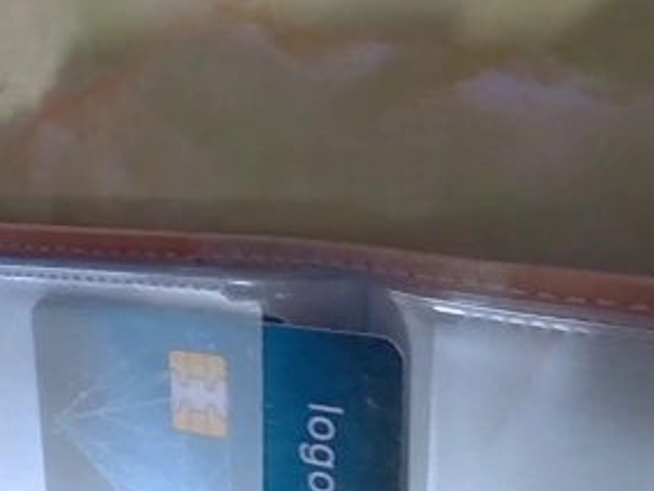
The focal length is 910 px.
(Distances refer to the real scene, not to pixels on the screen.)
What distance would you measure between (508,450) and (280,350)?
0.028 m

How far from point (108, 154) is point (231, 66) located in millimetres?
24

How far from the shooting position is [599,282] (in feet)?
0.339

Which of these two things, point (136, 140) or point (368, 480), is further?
point (136, 140)

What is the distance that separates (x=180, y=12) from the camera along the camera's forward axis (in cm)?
12.0

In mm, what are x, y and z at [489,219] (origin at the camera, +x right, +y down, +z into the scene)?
(19, -3, 108)

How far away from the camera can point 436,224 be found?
4.38 inches

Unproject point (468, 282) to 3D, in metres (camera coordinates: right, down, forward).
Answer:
(0.016, 0.004, 0.105)

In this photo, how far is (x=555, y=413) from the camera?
0.095m

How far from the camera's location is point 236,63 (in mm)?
118

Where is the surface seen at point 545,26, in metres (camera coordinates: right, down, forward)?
(0.023, -0.023, 0.103)

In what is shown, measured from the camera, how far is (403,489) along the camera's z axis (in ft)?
0.340

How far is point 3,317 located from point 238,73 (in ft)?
0.159

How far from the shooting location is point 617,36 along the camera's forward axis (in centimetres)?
10.0

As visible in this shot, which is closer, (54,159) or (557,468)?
(557,468)

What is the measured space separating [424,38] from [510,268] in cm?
2.8

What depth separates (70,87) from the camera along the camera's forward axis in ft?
0.424

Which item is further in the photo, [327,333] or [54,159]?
[54,159]

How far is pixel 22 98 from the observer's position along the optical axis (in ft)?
0.438

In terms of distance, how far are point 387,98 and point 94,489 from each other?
2.64 inches

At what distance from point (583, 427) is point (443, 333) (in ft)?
0.057
